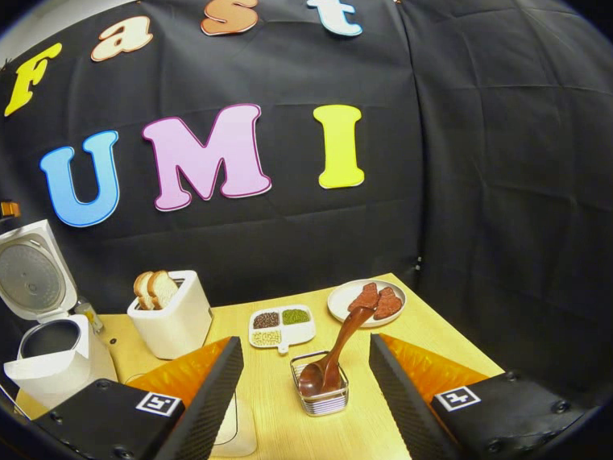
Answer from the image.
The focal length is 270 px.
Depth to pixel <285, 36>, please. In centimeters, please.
That's 64.1 centimeters.
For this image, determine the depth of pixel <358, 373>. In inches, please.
About 15.9 inches.
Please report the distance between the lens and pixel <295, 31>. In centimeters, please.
Roughly 64.3 centimeters.
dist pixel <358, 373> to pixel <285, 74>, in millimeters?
Looks like 918 millimeters.
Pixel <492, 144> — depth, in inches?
25.9 inches from the camera.
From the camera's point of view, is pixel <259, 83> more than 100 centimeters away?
no
